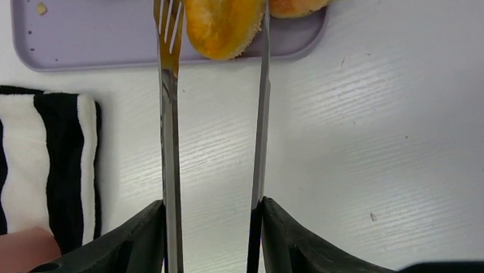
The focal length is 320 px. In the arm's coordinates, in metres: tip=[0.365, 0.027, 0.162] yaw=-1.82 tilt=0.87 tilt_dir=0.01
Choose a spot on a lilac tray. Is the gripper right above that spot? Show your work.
Lilac tray: at (98, 24)
Spot straight below the gripper: (264, 179)
Error right in the image ≈ -0.155 m
Error up in the image ≈ 0.145 m
Image right, in the arm's axes = (cos(yaw), sin(yaw)) = (cos(-1.82), sin(-1.82)) = (-0.247, -0.969)
Image up, in the arm's axes = (-sin(yaw), cos(yaw)) = (0.969, -0.247)
Move = error right × image right + error up × image up = -0.155 × (-0.247, -0.969) + 0.145 × (0.969, -0.247) = (0.179, 0.114) m
Target = tip + move = (0.365, 0.027) + (0.179, 0.114) = (0.544, 0.141) m
Length of the move = √(0.179² + 0.114²) = 0.212 m
Lined up (within 0.02 m)? 0.212 ≥ 0.02, so no
